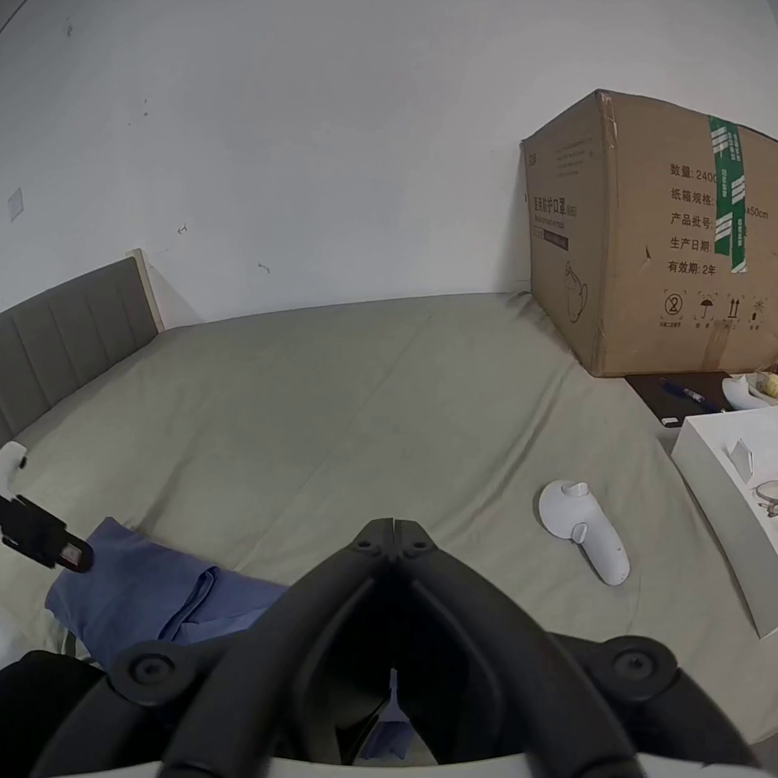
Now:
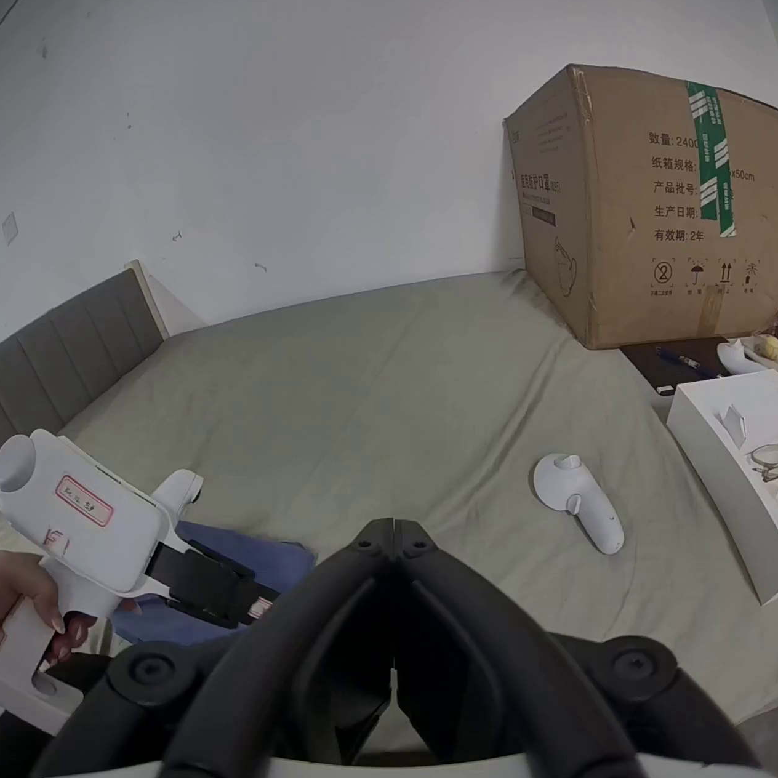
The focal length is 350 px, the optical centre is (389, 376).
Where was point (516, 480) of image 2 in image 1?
[520, 505]
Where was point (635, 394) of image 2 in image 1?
[640, 425]
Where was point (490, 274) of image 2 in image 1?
[496, 294]
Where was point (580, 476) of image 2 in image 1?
[587, 504]
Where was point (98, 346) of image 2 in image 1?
[92, 332]
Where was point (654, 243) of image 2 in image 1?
[667, 274]
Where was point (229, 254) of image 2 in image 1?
[233, 252]
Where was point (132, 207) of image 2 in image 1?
[140, 194]
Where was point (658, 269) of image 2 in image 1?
[669, 300]
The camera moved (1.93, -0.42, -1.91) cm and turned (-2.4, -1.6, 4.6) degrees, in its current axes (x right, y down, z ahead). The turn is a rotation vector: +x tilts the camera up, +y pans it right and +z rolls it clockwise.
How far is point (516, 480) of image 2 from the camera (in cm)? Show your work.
Match in image 1: (520, 505)
Lens distortion: too large to triangulate
Depth by eye ≈ 37.6 cm
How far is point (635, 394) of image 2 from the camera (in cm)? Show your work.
Match in image 1: (640, 425)
Lens distortion: too large to triangulate
Depth by eye ≈ 44.3 cm
